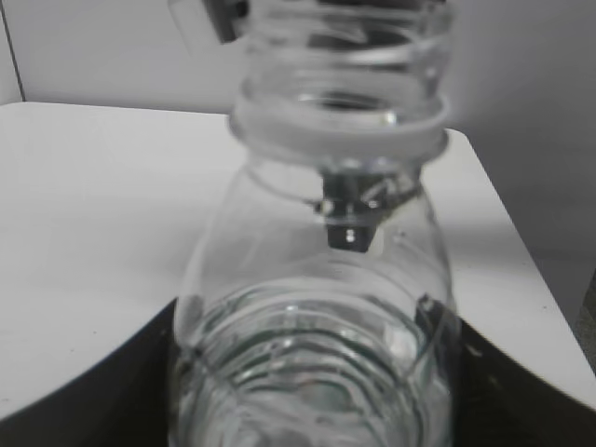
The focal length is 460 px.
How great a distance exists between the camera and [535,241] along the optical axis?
63.5 cm

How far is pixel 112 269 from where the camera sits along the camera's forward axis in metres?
0.29

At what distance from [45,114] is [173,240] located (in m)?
0.39

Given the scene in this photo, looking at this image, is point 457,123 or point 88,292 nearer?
point 88,292

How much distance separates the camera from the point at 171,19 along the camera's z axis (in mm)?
564

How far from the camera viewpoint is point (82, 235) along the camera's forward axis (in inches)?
12.78

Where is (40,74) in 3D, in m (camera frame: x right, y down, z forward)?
(-0.343, -0.178, 0.617)

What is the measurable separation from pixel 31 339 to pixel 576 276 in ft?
2.22

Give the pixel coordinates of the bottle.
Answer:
(327, 278)

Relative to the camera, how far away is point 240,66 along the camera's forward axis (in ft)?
1.91

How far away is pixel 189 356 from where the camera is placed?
0.353 ft

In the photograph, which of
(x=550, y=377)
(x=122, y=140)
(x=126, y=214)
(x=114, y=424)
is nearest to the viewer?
(x=114, y=424)

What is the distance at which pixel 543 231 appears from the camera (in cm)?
62.6

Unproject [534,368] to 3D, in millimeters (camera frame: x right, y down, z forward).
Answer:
(112, 76, 220)

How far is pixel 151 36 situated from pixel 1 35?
19.4cm

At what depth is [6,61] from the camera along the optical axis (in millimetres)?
600

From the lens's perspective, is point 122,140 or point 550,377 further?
point 122,140

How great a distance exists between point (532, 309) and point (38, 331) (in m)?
0.27
